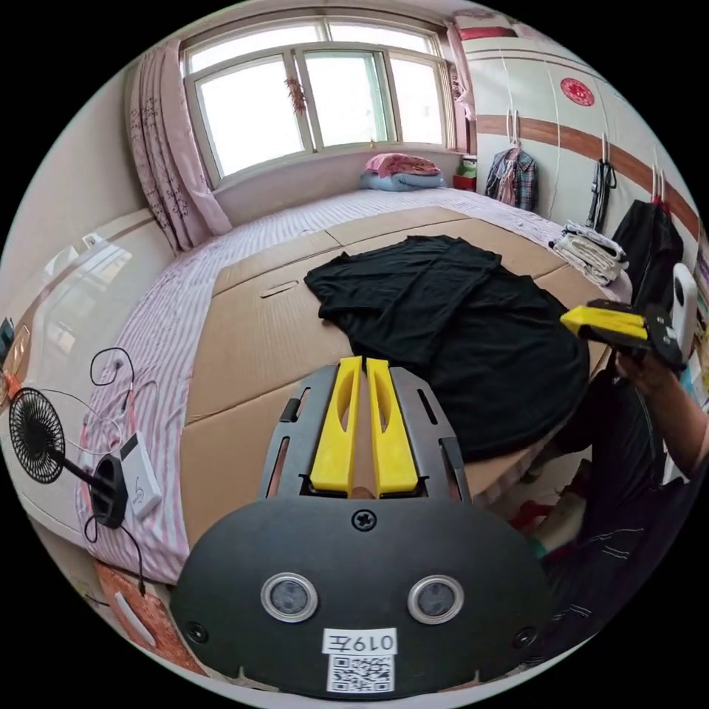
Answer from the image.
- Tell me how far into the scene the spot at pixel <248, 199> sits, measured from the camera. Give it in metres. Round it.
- About 1.89 m from the camera.
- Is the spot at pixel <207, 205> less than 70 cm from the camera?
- no
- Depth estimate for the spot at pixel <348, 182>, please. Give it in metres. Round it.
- Somewhere near 2.20 m.
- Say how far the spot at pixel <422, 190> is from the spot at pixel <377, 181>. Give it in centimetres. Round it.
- Somewhere around 54 cm.
